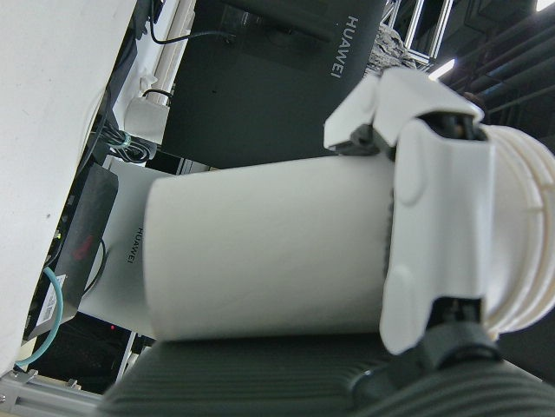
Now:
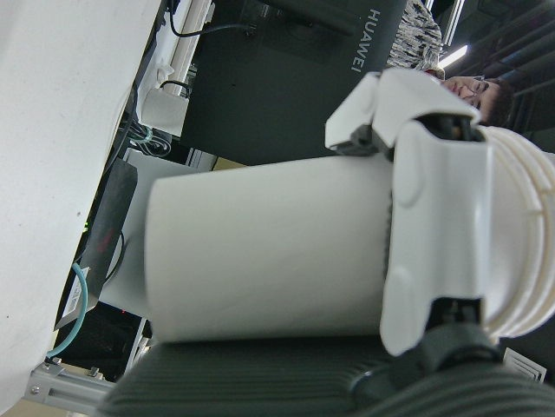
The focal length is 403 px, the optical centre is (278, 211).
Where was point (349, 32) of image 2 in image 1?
[328, 38]
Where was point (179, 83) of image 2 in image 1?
[162, 92]
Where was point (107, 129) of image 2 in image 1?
[79, 131]
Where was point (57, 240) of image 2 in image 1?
[24, 242]
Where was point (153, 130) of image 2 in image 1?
[133, 137]
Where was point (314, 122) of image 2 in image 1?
[295, 128]
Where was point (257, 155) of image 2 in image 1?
[239, 161]
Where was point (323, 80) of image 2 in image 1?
[303, 86]
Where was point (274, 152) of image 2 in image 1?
[255, 158]
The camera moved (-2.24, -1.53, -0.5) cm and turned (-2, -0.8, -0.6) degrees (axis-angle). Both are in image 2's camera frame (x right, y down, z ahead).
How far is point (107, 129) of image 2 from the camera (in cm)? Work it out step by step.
Same point in image 1: (79, 131)
Lens distortion: small
Without the rotation = (79, 131) rotated by (2, 0.8, 0.6) degrees = (85, 115)
Shift in x = 85 - 107 = -22 px
Pixels from centre = 85 - 278 = -193 px
Depth = (focal length * move right - pixels from centre * move ahead) / shift = (403 * (-2.24) - (-193) * (-0.5)) / (-22) = (-902.72 - 96.5) / (-22) = -999.22 / (-22) = 45.4 cm
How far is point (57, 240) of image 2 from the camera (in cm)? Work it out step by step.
Same point in image 1: (24, 242)
Lens distortion: small
Without the rotation = (24, 242) rotated by (2, 0.8, 0.6) degrees = (32, 225)
Shift in x = 32 - 57 = -25 px
Pixels from centre = 32 - 278 = -246 px
Depth = (focal length * move right - pixels from centre * move ahead) / shift = (403 * (-2.24) - (-246) * (-0.5)) / (-25) = (-902.72 - 123) / (-25) = -1025.72 / (-25) = 41.0 cm
